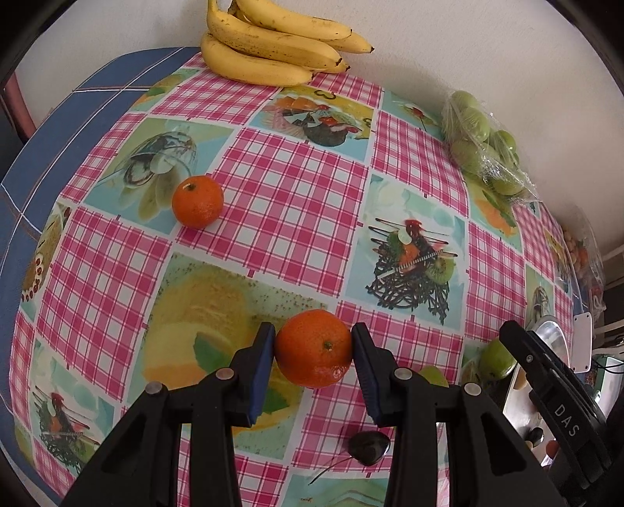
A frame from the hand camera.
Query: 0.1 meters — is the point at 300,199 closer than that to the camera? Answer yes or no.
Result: No.
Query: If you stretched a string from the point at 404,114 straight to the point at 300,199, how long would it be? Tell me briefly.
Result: Looks like 0.219 meters.
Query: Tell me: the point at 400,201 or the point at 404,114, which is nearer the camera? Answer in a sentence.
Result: It's the point at 400,201.
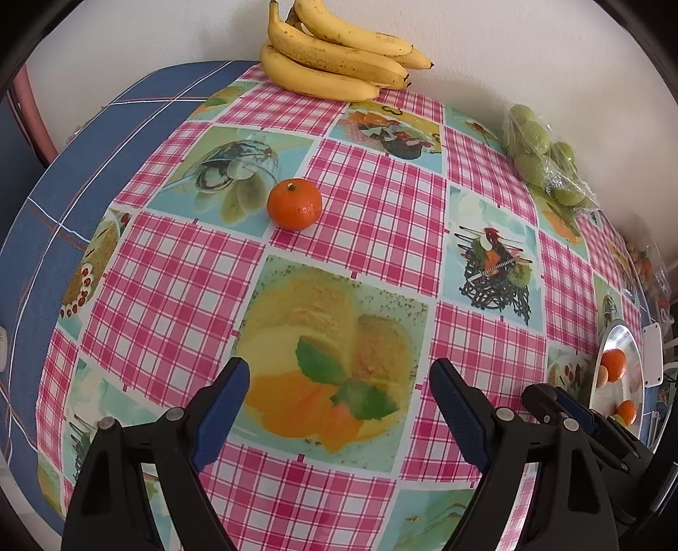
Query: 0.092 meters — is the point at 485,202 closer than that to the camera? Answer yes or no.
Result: No.
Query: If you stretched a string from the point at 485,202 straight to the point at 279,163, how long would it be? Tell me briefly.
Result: Looks like 0.198 meters.
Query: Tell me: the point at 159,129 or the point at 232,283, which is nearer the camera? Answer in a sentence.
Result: It's the point at 232,283.
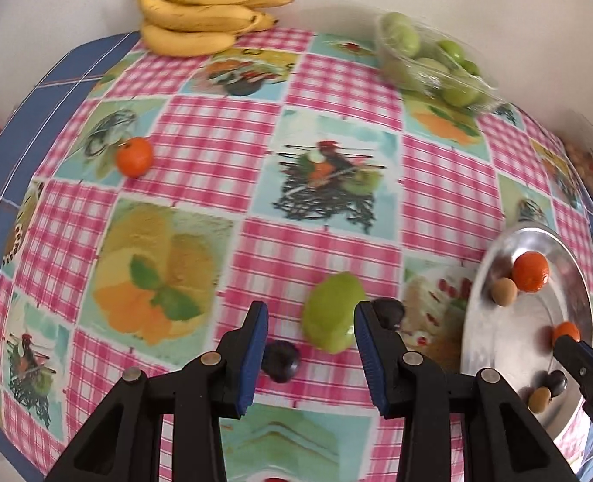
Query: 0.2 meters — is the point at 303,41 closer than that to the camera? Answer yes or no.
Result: No.
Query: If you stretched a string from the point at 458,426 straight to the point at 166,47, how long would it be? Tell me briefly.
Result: Looks like 0.525 meters.
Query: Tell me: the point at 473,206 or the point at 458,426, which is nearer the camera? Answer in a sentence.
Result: It's the point at 458,426.
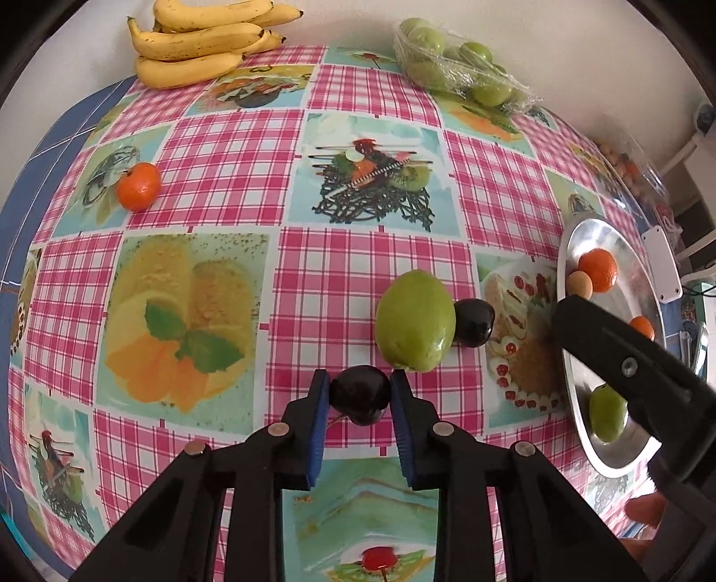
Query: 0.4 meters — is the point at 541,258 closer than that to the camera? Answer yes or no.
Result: Yes.
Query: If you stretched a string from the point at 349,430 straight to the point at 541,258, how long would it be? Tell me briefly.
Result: Looks like 0.191 meters.
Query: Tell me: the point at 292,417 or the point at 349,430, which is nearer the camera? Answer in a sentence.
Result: It's the point at 292,417.
